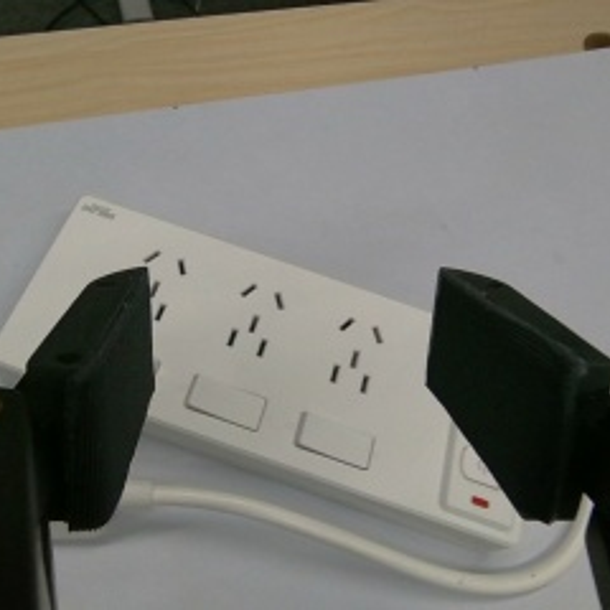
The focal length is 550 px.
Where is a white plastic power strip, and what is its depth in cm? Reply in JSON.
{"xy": [250, 382], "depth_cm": 21.6}
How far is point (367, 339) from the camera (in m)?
0.230
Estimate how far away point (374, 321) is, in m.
0.234
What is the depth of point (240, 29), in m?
0.368
